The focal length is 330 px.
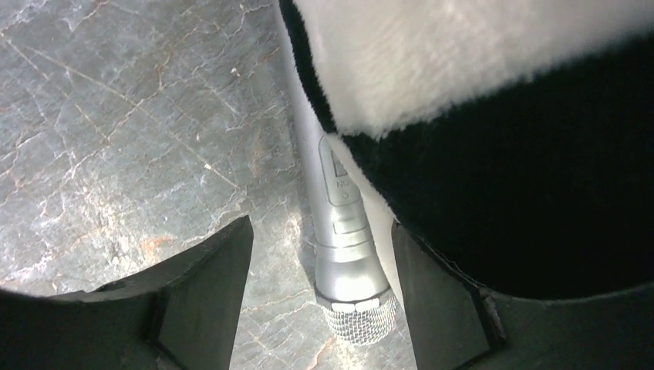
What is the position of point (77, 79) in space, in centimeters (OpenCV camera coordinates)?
(-12.0, -5.2, 15.9)

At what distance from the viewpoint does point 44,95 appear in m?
0.158

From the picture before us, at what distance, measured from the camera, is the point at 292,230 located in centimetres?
20.5

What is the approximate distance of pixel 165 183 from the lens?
0.180 meters

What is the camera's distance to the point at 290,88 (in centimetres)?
18.0

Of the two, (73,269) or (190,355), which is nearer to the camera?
(190,355)

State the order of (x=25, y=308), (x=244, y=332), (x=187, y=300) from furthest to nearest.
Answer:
1. (x=244, y=332)
2. (x=187, y=300)
3. (x=25, y=308)

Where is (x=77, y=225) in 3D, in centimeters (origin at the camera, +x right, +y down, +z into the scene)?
(-13.1, 2.1, 17.4)

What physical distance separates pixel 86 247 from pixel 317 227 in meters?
0.124

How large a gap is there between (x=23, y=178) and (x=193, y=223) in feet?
0.270

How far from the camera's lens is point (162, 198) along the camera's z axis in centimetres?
18.2

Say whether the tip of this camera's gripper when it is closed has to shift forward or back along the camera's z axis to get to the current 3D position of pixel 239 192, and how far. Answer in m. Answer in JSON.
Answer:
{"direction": "forward", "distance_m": 0.042}

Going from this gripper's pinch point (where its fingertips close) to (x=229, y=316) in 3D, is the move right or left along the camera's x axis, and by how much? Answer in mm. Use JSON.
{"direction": "left", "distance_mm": 31}

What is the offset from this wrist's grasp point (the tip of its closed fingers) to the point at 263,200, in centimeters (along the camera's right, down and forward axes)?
(-3.5, -0.9, 4.7)

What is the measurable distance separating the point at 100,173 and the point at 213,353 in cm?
12.5

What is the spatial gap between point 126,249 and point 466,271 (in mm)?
175

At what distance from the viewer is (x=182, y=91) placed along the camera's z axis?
0.172 meters

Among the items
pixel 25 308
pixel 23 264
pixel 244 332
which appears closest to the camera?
pixel 25 308

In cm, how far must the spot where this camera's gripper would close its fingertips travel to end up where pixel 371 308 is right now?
6.2

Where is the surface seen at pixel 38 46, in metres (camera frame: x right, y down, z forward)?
(-0.133, -0.065, 0.153)

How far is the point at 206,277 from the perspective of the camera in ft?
0.297

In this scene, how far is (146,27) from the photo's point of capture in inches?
6.37

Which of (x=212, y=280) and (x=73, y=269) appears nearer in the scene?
(x=212, y=280)

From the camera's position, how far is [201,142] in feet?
0.592

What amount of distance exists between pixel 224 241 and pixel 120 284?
0.034 meters

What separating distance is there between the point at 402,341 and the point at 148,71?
0.242 m

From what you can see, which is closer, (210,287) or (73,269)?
(210,287)
